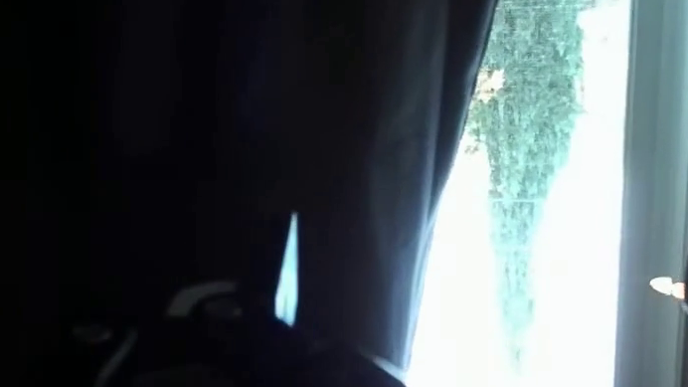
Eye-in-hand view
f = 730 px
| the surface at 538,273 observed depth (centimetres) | 47.7 |
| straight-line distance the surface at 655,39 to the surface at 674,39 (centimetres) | 1.1 |
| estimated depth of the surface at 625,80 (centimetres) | 44.4 |
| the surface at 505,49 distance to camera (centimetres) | 43.9 |
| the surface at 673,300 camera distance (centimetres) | 45.5 |
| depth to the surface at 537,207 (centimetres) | 46.6 |
